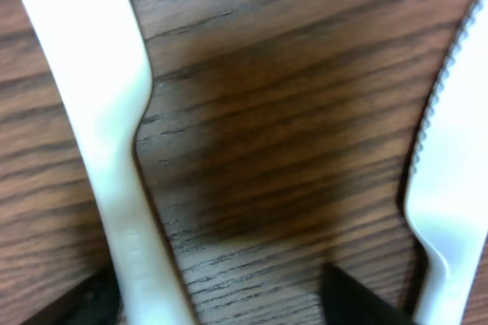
camera view, up or down, to get the fingers pointed at the white utensil at column 467, row 136

Up.

Is the white utensil at column 467, row 136 right of the gripper or left of it?

Right.

